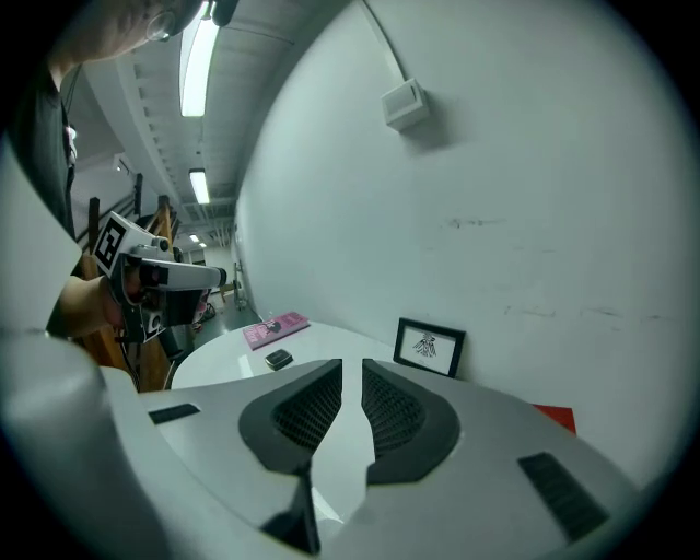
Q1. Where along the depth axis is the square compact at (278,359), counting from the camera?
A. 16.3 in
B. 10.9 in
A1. A.

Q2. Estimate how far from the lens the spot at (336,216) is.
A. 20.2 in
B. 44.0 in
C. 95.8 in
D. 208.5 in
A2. A.

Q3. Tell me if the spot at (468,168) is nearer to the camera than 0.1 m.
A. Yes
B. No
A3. B.

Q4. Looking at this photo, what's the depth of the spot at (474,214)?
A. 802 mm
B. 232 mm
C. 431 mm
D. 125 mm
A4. B.

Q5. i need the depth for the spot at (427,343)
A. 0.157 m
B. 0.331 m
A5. B.

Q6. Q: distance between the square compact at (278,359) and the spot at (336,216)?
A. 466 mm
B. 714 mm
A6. A.

